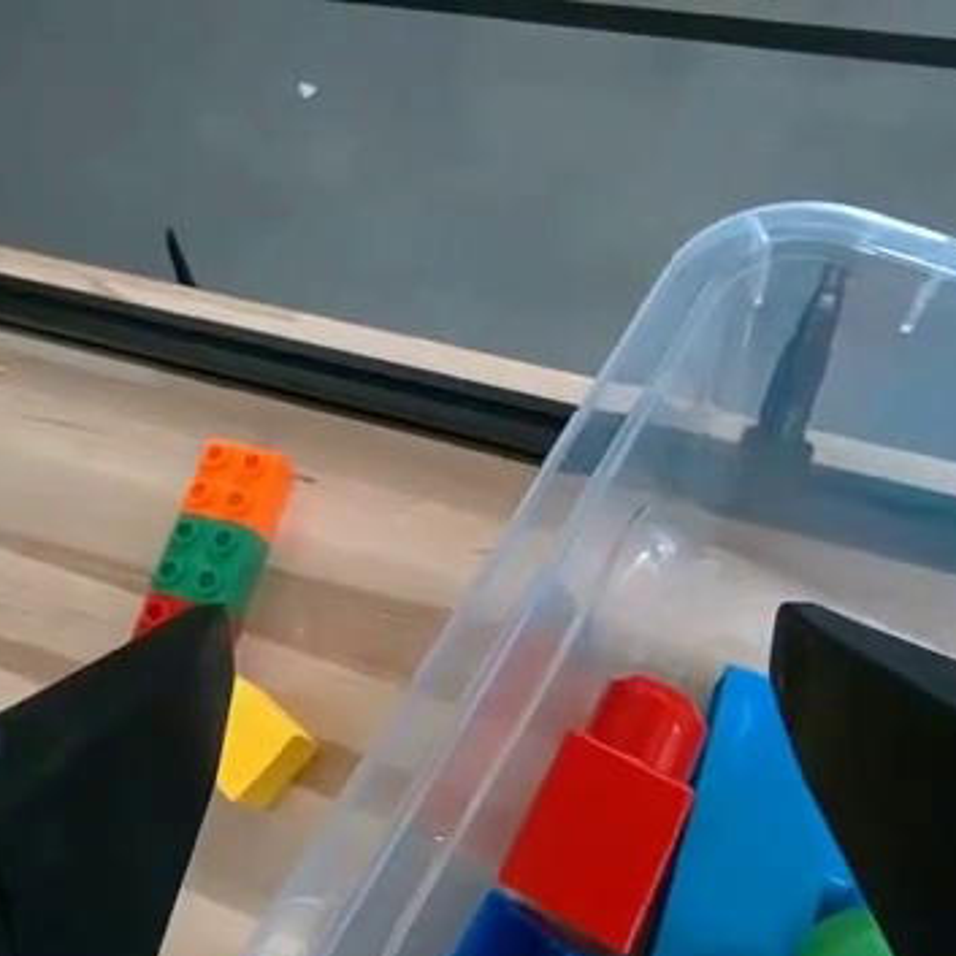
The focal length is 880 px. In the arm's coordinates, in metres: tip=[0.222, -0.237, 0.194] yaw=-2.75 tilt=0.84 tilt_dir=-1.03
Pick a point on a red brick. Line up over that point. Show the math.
Red brick: pixel (589, 813)
Spot straight below the gripper: (554, 774)
Offset right in the picture ≈ 0.007 m
Offset up in the picture ≈ -0.008 m
Picture right, in the arm's axes = (cos(yaw), sin(yaw)) = (cos(-2.75), sin(-2.75)) = (-0.924, -0.382)
Picture up, in the arm's axes = (-sin(yaw), cos(yaw)) = (0.382, -0.924)
Move = offset right · picture right + offset up · picture up = 0.007 · (-0.924, -0.382) + (-0.008) · (0.382, -0.924) = (-0.010, 0.005) m
Goal = tip + move = (0.222, -0.237) + (-0.010, 0.005) = (0.212, -0.232) m
Distance to move = √((-0.010)² + 0.005²) = 0.011 m
Lined up before moving (within 0.02 m)? 0.011 < 0.02, so yes
